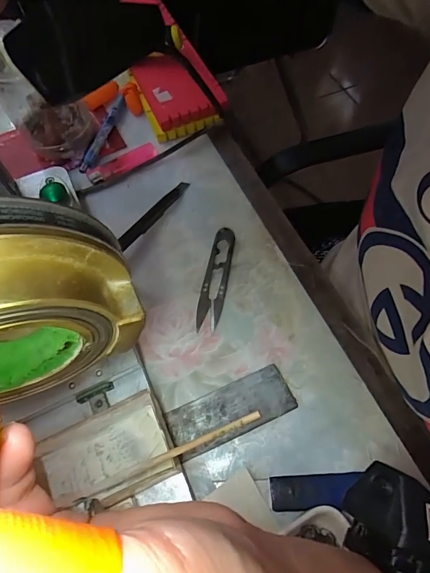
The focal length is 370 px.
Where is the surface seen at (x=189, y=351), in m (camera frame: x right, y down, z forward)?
(-0.021, 0.055, 0.312)

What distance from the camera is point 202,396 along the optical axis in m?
0.30

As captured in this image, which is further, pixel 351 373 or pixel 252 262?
pixel 252 262

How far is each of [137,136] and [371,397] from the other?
354 mm

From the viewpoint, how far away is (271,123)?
4.039ft

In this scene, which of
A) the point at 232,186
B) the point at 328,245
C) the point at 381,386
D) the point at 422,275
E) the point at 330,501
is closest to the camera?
the point at 422,275

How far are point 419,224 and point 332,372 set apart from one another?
136 mm

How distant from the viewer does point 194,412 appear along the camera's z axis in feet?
0.95

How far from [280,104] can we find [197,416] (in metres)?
1.14

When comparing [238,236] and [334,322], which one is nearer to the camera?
[334,322]

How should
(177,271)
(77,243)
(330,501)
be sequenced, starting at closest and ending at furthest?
(77,243)
(330,501)
(177,271)

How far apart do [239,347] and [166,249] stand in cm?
11.9

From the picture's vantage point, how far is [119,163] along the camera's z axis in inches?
15.43

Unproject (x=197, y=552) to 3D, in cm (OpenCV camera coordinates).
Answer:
(-0.4, 6.1, 8.5)

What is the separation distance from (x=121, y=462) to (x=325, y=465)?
0.15m

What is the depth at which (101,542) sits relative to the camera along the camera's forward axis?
7.5 centimetres

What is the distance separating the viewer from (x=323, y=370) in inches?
11.84

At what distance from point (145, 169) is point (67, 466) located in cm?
29.2

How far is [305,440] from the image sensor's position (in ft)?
0.92

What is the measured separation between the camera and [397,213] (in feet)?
0.78

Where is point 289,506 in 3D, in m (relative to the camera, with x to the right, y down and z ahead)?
(0.052, 0.154, 0.258)

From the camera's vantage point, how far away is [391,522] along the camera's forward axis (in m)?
0.17

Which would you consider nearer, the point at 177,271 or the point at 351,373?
the point at 351,373
